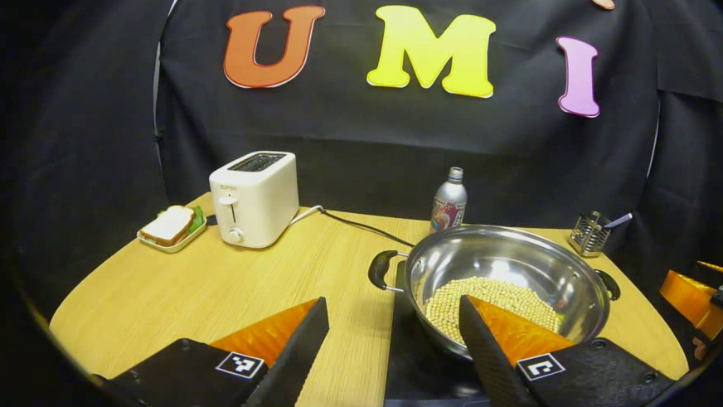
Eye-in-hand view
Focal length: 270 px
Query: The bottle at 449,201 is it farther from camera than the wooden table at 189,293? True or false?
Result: true
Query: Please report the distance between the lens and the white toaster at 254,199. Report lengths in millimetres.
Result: Close to 446 millimetres.
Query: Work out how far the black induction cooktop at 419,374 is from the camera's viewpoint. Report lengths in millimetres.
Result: Close to 217 millimetres.
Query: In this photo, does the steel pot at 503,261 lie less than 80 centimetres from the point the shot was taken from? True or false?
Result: true
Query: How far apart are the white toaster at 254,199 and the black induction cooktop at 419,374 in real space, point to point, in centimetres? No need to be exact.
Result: Roughly 39 centimetres.
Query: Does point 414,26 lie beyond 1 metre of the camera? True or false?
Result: false
